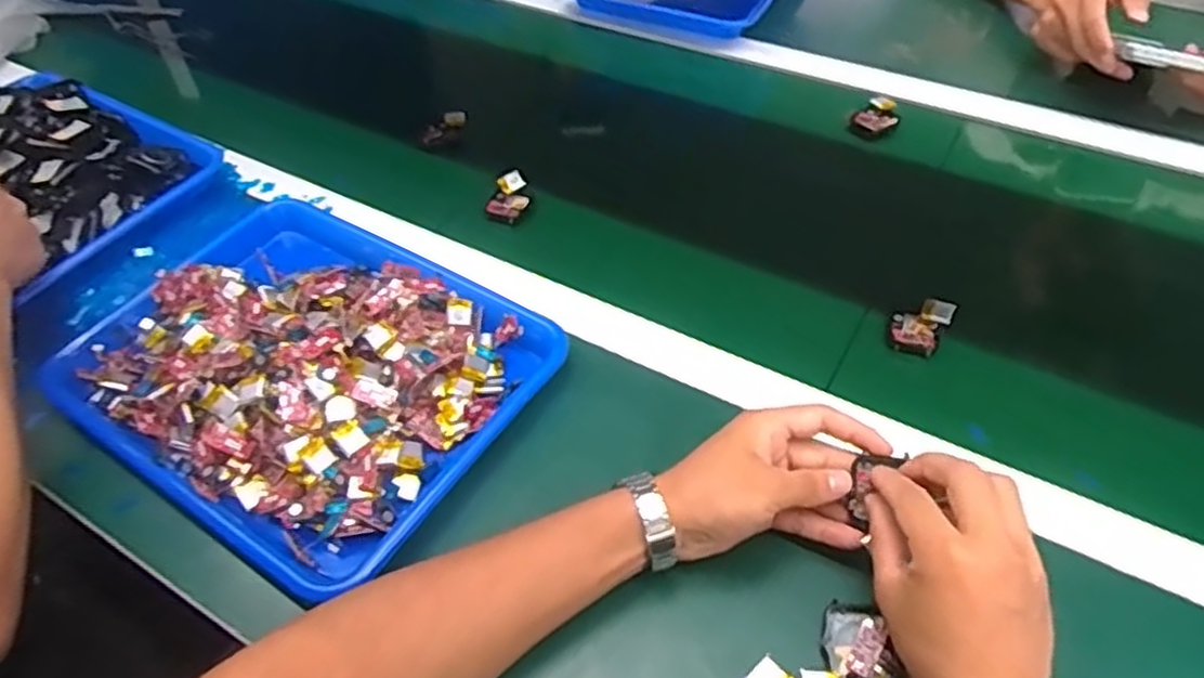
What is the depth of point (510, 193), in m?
0.71
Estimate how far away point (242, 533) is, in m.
0.54
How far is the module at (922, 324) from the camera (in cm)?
59.3
